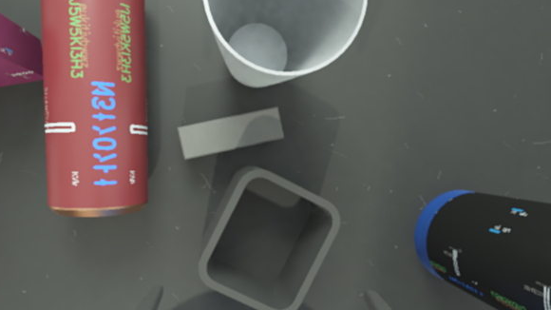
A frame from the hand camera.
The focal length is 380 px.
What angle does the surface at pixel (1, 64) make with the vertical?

0°.

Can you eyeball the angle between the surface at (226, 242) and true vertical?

90°.

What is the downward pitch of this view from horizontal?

81°.

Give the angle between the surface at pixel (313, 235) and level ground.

90°.

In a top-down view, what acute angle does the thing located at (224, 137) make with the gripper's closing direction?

14°.

